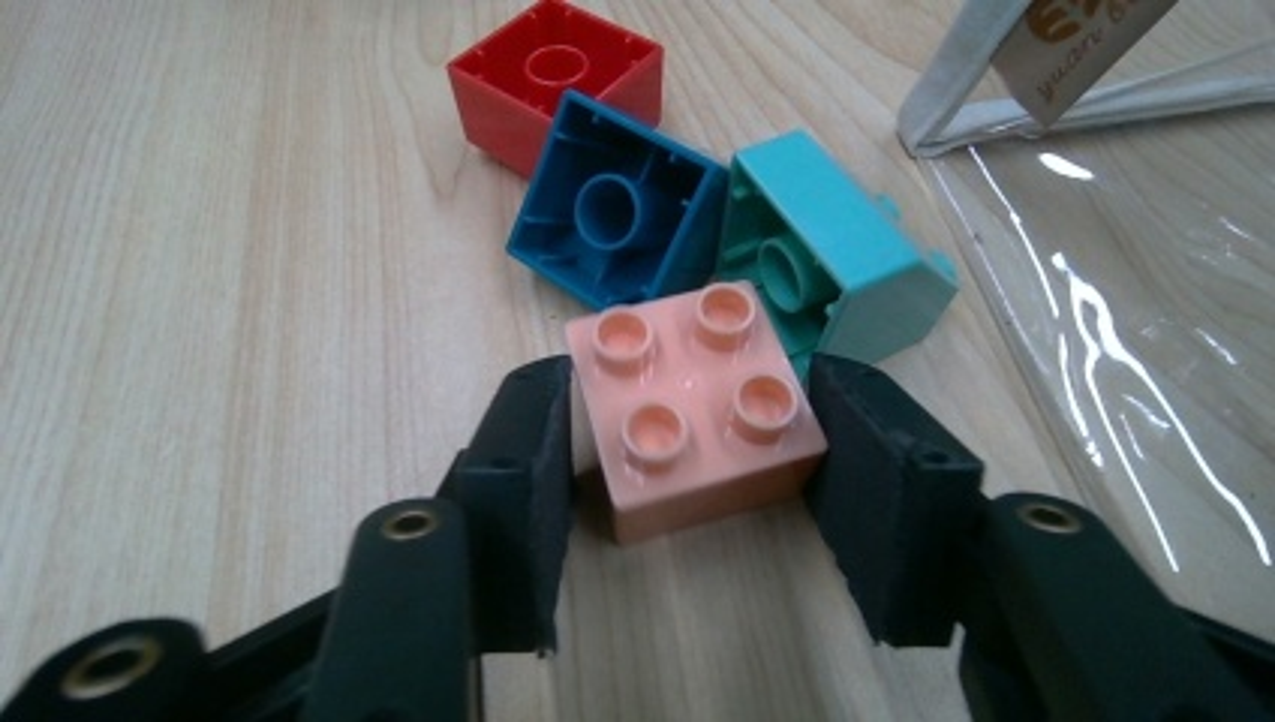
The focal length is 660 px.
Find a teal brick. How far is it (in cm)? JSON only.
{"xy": [834, 251], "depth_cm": 9.5}
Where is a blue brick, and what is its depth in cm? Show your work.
Location: (608, 212)
Edges: (534, 181), (713, 251)
Apparent span = √((713 - 534)² + (251 - 181)²) = 192 px
Real span ≈ 3.4 cm
Depth = focal length × real span / apparent span = 660 × 3.4 / 192 = 11.7 cm
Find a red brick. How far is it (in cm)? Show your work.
Location: (548, 76)
Edges: (461, 118), (653, 40)
Apparent span = √((653 - 461)² + (118 - 40)²) = 207 px
Real span ≈ 4.3 cm
Depth = focal length × real span / apparent span = 660 × 4.3 / 207 = 13.7 cm
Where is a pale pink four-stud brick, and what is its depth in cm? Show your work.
Location: (693, 395)
Edges: (593, 432), (797, 382)
Apparent span = √((797 - 593)² + (432 - 382)²) = 210 px
Real span ≈ 2.7 cm
Depth = focal length × real span / apparent span = 660 × 2.7 / 210 = 8.5 cm
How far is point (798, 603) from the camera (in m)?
0.100
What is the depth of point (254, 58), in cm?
16.7
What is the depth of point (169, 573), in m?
0.102
